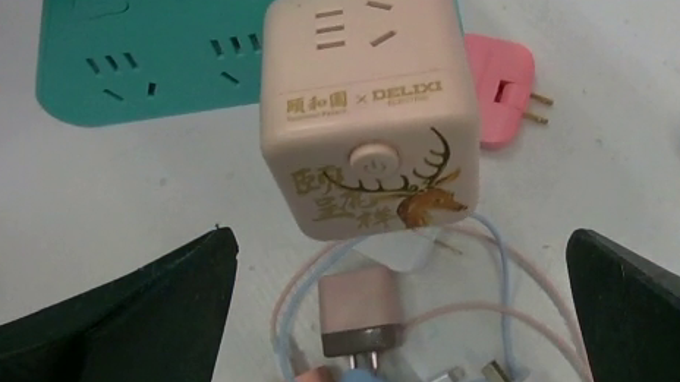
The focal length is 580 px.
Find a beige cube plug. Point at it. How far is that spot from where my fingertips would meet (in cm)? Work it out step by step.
Where the fingertips would meet: pixel (400, 243), depth: about 14.9 cm
Beige cube plug: pixel (370, 110), depth: about 13.8 cm
Forward = object depth - fingertip depth = 13.8 - 14.9 = -1.1 cm
Right of the fingertips: about -0.7 cm
Down from the fingertips: about -3.3 cm
Straight-line distance = sqrt(forward^2 + right^2 + down^2) = sqrt((-1.1)^2 + (-0.7)^2 + (-3.3)^2) = 3.5 cm
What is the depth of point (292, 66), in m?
0.149
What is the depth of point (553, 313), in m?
0.321
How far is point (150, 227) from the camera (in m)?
0.369
